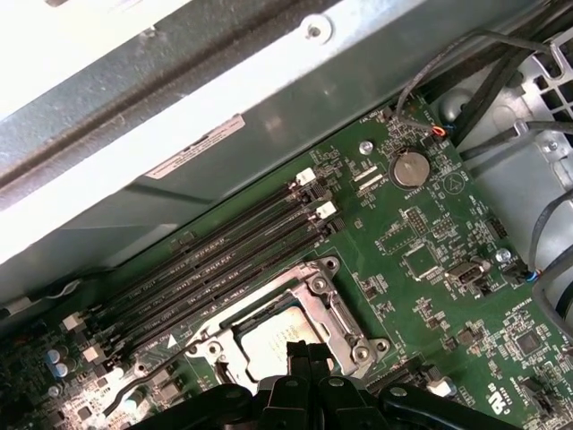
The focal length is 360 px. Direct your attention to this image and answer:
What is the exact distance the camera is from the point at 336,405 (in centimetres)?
9.9

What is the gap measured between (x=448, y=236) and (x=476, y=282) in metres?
0.03

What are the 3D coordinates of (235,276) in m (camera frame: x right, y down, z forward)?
(-0.029, 0.032, 0.203)

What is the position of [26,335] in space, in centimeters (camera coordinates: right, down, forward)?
(-15.2, 6.8, 20.5)

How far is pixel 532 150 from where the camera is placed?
0.712 feet

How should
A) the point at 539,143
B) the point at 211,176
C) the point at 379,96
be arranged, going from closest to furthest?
the point at 211,176
the point at 379,96
the point at 539,143

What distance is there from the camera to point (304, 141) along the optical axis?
0.624 ft

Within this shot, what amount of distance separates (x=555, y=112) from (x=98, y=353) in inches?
11.48

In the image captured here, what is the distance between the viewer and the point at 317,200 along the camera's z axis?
0.640 feet

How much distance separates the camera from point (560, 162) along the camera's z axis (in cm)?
21.5

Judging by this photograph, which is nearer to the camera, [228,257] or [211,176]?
[211,176]

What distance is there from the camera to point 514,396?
0.20 metres

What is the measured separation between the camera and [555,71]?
192 millimetres

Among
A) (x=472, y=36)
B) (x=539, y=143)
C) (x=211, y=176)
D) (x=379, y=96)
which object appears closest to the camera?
(x=211, y=176)

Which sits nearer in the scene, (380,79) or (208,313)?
(380,79)

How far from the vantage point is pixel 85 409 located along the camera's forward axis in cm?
20.6

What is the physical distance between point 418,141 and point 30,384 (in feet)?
0.88

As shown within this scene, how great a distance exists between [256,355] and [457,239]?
0.436 feet

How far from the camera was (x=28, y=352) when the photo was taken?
0.20 metres

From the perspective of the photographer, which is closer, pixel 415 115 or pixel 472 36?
pixel 472 36

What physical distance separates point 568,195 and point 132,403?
255mm

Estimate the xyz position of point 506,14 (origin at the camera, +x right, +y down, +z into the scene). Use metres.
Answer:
(0.112, -0.104, 0.178)

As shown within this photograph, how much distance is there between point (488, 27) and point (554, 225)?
12.5 centimetres
